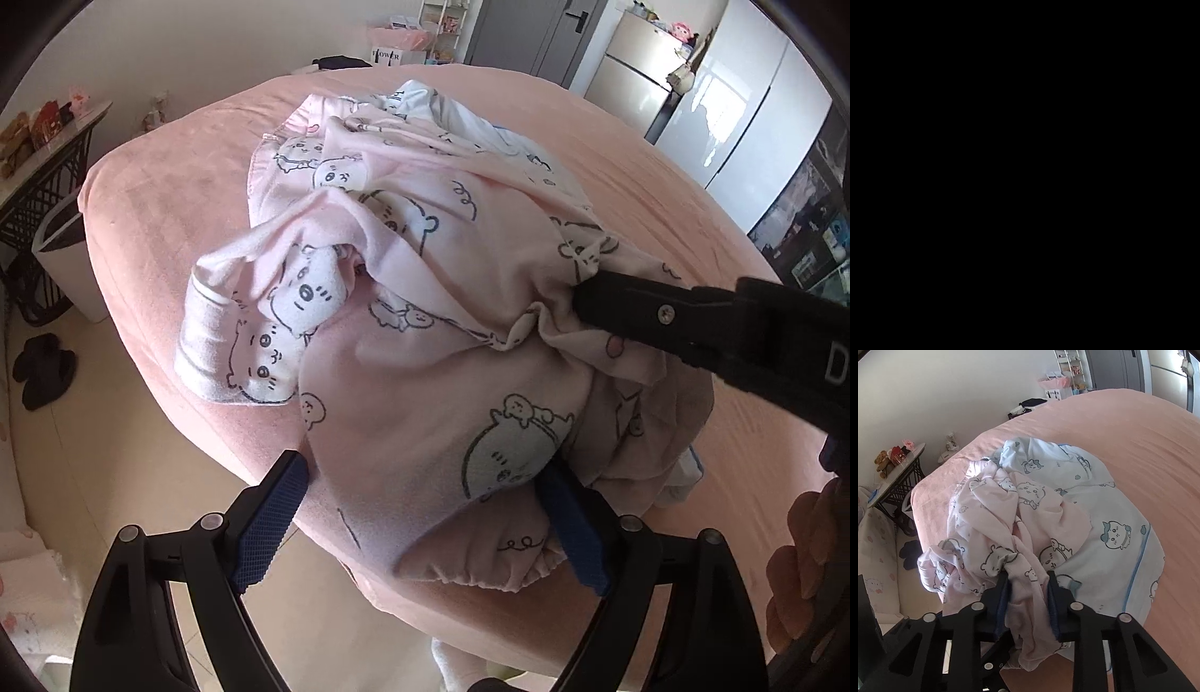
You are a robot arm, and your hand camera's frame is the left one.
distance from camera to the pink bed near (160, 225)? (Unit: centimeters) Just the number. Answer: 14.9
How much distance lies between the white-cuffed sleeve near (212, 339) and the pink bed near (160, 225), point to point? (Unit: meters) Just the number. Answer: 0.143
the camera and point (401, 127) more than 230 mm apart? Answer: No.
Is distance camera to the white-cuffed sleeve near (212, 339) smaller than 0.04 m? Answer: No.
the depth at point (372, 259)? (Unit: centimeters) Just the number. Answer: 9.3
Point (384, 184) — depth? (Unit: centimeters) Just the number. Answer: 10.2
